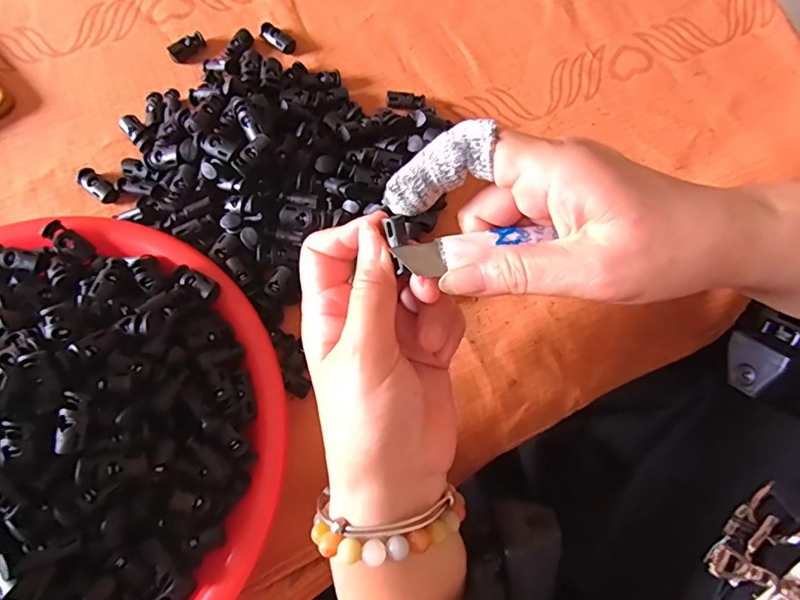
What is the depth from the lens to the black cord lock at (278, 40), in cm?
35.2
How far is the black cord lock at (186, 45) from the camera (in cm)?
34.6
